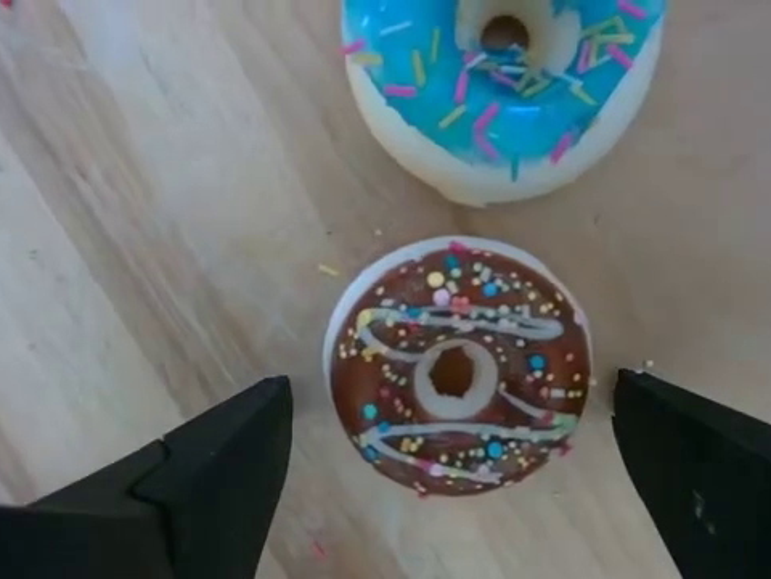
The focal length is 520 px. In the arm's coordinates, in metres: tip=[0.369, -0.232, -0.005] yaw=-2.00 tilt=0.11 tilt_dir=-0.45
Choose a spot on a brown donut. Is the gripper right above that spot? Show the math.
Brown donut: at (455, 365)
Spot straight below the gripper: (449, 384)
Error right in the picture ≈ 0.000 m
Error up in the picture ≈ 0.010 m
Picture right, in the arm's axes = (cos(yaw), sin(yaw)) = (cos(-2.00), sin(-2.00)) = (-0.416, -0.909)
Picture up, in the arm's axes = (-sin(yaw), cos(yaw)) = (0.909, -0.416)
Move = error right * picture right + error up * picture up = 0.000 * (-0.416, -0.909) + 0.010 * (0.909, -0.416) = (0.009, -0.004) m
New position = tip + move = (0.369, -0.232) + (0.009, -0.004) = (0.378, -0.236) m
Length of the move = sqrt(0.009^2 + (-0.004)^2) = 0.010 m
Lined up (within 0.02 m)? 0.010 < 0.02, so yes
